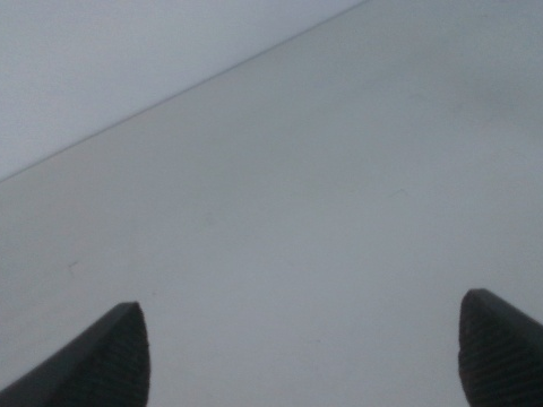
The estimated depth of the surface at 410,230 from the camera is 42.5 centimetres.
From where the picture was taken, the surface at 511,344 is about 9.4 centimetres away.
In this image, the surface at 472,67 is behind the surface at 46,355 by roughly 10.9 centimetres.
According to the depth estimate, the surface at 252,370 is 37.8 centimetres from the camera.
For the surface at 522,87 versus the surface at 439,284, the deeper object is the surface at 522,87.
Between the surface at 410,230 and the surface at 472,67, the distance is 20.7 centimetres.
